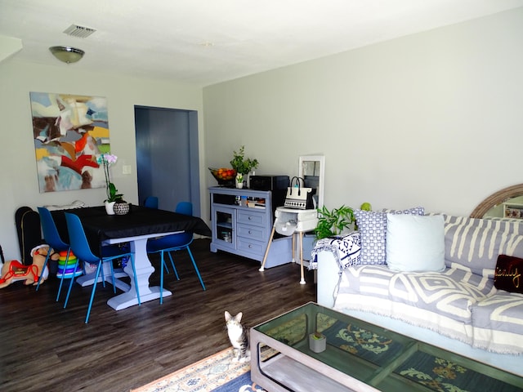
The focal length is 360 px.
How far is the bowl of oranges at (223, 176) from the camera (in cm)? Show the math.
Opposite edges: (210, 172), (235, 173)
True size ≈ 34.8 cm
Apparent size = √((235 - 210)² + (173 - 172)²) = 25 px
Distance = focal length × true size / apparent size = 360 × 34.8 / 25 = 501.1 cm
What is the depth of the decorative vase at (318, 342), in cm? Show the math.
Opposite edges: (317, 332), (317, 353)
True size ≈ 11.2 cm
Apparent size = 353 - 332 = 21 px
Distance = focal length × true size / apparent size = 360 × 11.2 / 21 = 192.0 cm
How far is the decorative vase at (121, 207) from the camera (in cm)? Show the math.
Opposite edges: (113, 208), (129, 208)
True size ≈ 16.0 cm
Apparent size = 129 - 113 = 16 px
Distance = focal length × true size / apparent size = 360 × 16.0 / 16 = 360.0 cm
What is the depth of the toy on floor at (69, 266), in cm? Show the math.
Opposite edges: (70, 250), (69, 278)
True size ≈ 31.4 cm
Apparent size = √((70 - 69)² + (278 - 250)²) = 28 px
Distance = focal length × true size / apparent size = 360 × 31.4 / 28 = 403.7 cm
